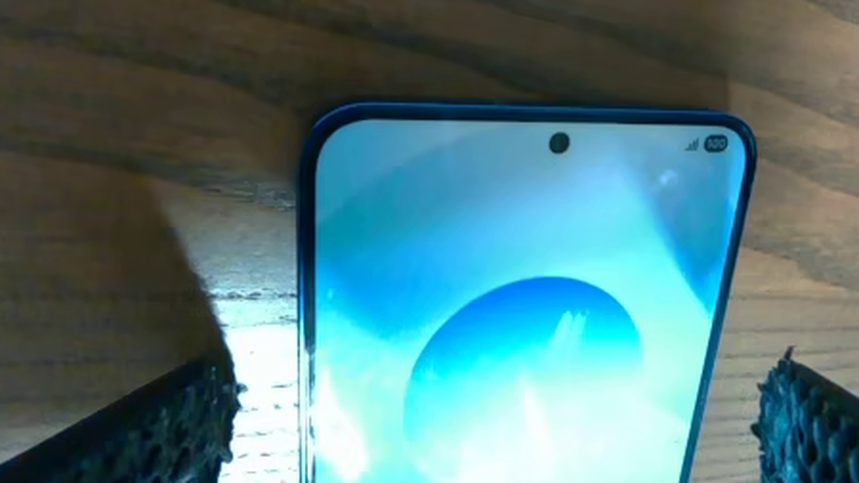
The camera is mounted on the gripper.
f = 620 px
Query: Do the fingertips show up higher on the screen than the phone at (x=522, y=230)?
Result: No.
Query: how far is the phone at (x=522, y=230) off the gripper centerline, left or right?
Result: Approximately 0.4 centimeters right.
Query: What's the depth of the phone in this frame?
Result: Close to 9.6 centimeters.
